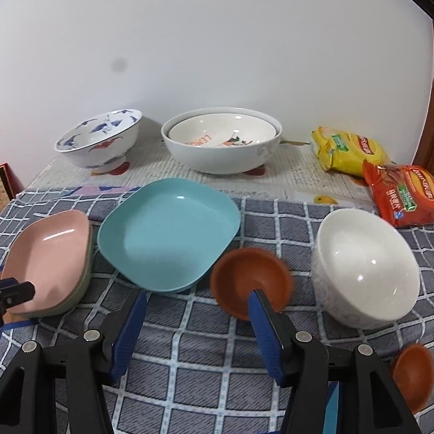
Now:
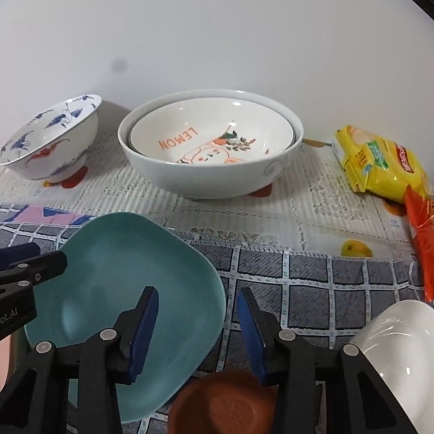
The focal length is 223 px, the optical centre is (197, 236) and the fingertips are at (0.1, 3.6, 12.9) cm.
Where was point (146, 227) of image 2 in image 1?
[189, 185]
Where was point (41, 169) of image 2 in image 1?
[98, 158]
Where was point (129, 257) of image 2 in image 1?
[176, 204]
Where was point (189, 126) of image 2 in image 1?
[206, 133]
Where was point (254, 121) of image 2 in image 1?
[250, 128]
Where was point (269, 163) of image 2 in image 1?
[260, 146]
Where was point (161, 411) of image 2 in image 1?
[200, 294]
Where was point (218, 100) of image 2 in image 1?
[225, 115]
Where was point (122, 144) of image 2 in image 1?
[168, 138]
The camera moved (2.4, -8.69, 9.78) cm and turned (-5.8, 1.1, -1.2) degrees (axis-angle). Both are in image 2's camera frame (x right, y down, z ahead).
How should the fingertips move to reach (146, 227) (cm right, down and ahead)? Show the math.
Match in image 1: (189, 185)
Lens distortion: small
With the camera's turn undone = (189, 185) rotated by (5.8, -1.1, 1.2) degrees = (186, 160)
Shift in y = 160 - 227 = -67 px
Pixels from centre = 160 - 236 = -76 px
Depth = (focal length × move down - pixels from centre × move ahead) / shift = (223 × (-8.69) - (-76) × 9.78) / (-67) = (-1937.87 - (-743.28)) / (-67) = -1194.59 / (-67) = 17.8 cm
Right of the camera = (x - centre x) × depth / focal length = (146 - 197) × 17.8 / 223 = -4.1 cm
Down from the camera = (y - centre y) × depth / focal length = (227 - 236) × 17.8 / 223 = -0.7 cm
Offset = (right, down, depth) - fingertips = (-4.1, -0.7, 17.8) - (0.1, 3.6, 12.9) = (-4.2, -4.3, 4.9) cm
Between the fingers? no
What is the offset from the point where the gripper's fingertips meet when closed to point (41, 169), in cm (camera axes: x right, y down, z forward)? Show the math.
Match in image 1: (98, 158)
Lens distortion: too large to triangulate
Depth by eye ≈ 21.7 cm
Right of the camera ≈ -19.4 cm
Down from the camera ≈ -8.3 cm
Offset = (right, down, depth) - fingertips = (-19.4, -8.3, 21.7) - (0.1, 3.6, 12.9) = (-19.5, -11.9, 8.8) cm
Between the fingers? no
